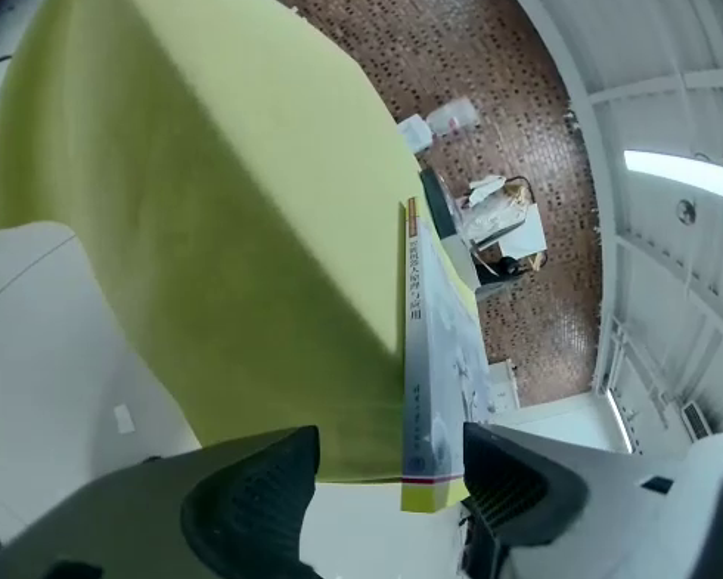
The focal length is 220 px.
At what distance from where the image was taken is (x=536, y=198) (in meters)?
1.977

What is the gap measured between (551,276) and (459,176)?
1.732 metres

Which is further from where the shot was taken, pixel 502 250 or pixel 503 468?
pixel 502 250

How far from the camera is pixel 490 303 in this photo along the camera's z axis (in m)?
2.736

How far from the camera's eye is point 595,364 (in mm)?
2602

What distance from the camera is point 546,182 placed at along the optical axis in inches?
73.13

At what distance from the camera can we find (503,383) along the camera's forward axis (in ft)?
9.456

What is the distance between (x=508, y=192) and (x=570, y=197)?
3.069 ft

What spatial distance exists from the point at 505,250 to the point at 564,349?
7.877 ft

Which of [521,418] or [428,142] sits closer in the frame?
[428,142]

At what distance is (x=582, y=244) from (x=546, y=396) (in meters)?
3.234

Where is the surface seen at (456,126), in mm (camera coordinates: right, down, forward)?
(836, -1561, 1774)

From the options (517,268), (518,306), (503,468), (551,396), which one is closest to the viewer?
(503,468)

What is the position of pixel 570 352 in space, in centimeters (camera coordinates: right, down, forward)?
(345.6, 95.3, 267.7)

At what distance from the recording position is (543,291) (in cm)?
241.8

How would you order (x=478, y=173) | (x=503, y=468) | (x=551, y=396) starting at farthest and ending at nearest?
(x=551, y=396) → (x=478, y=173) → (x=503, y=468)

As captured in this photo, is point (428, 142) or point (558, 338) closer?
point (428, 142)

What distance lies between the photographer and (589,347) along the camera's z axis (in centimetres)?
252.0

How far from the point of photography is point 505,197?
182.5 centimetres

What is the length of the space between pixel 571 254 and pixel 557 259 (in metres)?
0.208

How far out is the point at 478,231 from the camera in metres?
1.878

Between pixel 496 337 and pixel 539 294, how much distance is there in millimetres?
916

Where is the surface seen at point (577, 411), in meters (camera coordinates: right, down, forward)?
(4.230, 2.296, 2.778)
